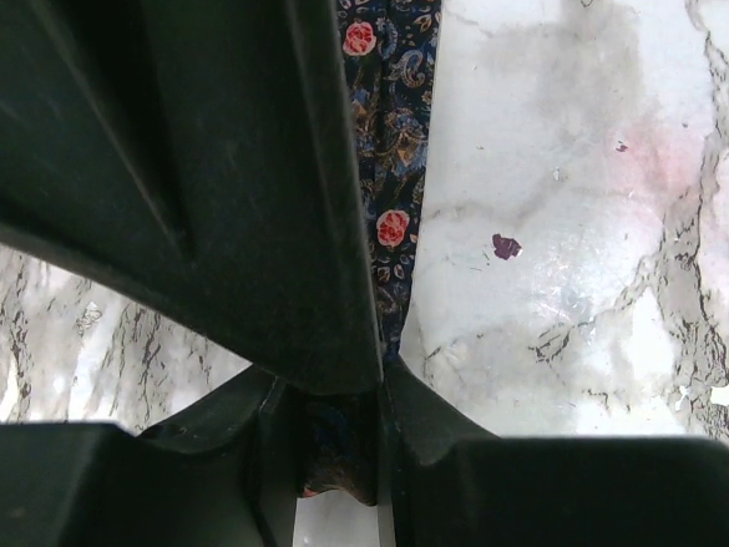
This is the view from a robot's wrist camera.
The depth of the surface at x=389, y=183 is 14.4 centimetres.
The depth of the surface at x=86, y=251 is 6.1 centimetres.
The depth of the surface at x=595, y=130 is 16.0 centimetres.
The depth of the surface at x=310, y=256 is 6.4 centimetres.
The depth of the surface at x=64, y=481 is 3.4 centimetres.
The depth of the surface at x=114, y=444 is 3.9 centimetres.
distance from the surface at x=86, y=251 to the surface at x=595, y=130 is roughly 15.4 centimetres
The surface at x=87, y=518 is at a depth of 3.6 centimetres.
